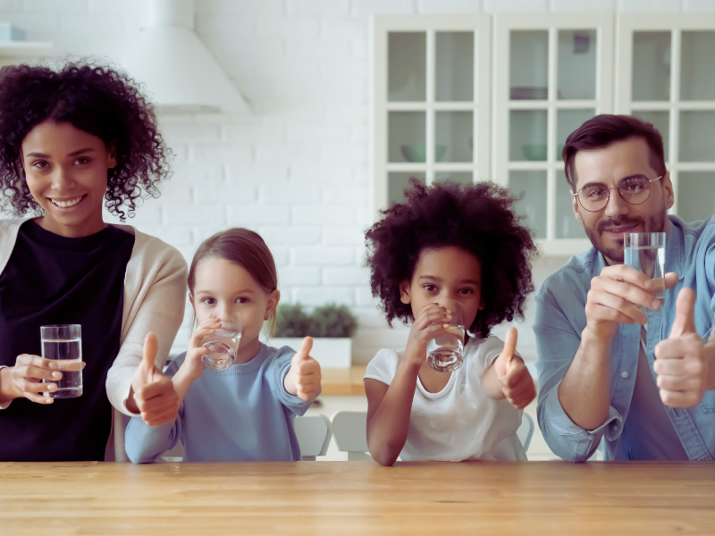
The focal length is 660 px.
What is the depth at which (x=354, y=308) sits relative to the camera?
3295 mm

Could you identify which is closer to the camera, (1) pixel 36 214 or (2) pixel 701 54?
(1) pixel 36 214

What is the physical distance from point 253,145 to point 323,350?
1102 mm

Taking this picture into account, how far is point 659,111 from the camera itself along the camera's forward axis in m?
2.97

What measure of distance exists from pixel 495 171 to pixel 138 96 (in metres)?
1.79

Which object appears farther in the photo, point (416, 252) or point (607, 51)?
point (607, 51)

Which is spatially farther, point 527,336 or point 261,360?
point 527,336

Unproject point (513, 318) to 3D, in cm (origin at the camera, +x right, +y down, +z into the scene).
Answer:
(38, 12, 162)

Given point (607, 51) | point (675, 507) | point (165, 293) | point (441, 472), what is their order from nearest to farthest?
point (675, 507) < point (441, 472) < point (165, 293) < point (607, 51)

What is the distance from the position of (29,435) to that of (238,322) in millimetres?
518

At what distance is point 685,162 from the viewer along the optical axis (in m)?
2.99

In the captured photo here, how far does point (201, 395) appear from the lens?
146cm

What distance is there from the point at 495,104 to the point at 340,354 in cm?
134

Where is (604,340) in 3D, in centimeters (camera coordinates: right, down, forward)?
(45, 13, 119)

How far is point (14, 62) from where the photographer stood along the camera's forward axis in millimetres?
3213

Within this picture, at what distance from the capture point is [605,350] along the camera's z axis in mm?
1201

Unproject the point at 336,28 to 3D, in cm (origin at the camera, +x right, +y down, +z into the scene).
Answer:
(-10, -119, 325)

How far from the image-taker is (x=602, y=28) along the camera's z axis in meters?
2.93

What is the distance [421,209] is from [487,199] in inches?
6.2

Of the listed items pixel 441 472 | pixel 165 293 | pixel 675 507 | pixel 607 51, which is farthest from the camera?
pixel 607 51

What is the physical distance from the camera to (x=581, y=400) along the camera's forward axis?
1261mm

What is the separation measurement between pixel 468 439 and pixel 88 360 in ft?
2.68

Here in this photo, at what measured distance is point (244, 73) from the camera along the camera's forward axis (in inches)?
129
